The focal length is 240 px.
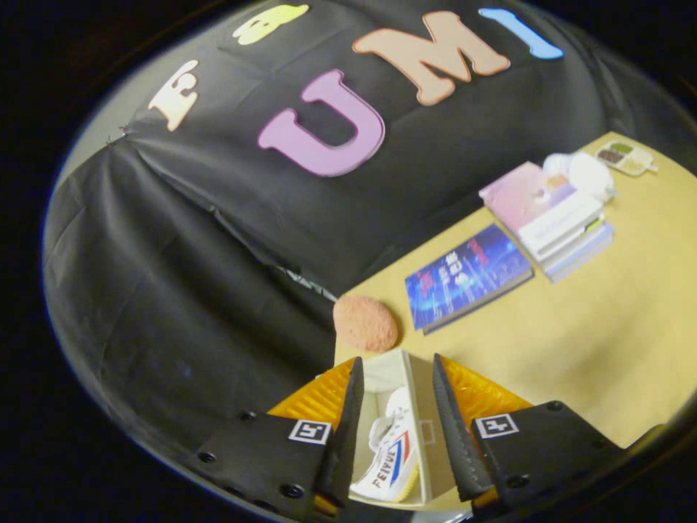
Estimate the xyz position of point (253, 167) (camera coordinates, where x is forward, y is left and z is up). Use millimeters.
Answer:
(629, 299, 320)

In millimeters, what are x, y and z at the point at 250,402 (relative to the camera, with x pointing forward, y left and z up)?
(490, 289, -416)

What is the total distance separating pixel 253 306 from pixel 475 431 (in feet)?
2.390

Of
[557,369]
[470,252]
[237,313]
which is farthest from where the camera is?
[237,313]

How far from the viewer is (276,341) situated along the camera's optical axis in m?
0.681

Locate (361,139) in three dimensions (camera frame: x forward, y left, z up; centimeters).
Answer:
(54.6, -1.8, 36.2)

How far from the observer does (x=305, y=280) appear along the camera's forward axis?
0.869m

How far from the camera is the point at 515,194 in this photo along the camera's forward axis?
0.384 meters

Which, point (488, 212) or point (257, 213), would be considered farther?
point (257, 213)

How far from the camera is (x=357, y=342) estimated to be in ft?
1.574

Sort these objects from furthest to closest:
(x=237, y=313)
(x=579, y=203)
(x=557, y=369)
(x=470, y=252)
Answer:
(x=237, y=313)
(x=470, y=252)
(x=579, y=203)
(x=557, y=369)

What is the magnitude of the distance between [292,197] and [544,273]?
67.4 cm

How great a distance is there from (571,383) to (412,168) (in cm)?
65.2

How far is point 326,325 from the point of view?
0.829 metres

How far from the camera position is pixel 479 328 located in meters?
0.368

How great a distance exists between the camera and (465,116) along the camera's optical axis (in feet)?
1.466

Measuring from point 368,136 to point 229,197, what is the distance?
0.477 metres

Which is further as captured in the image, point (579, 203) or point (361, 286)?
point (361, 286)

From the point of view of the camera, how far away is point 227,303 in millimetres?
640

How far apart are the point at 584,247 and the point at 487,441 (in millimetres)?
410

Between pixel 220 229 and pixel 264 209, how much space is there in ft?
0.612

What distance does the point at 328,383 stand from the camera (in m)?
0.109
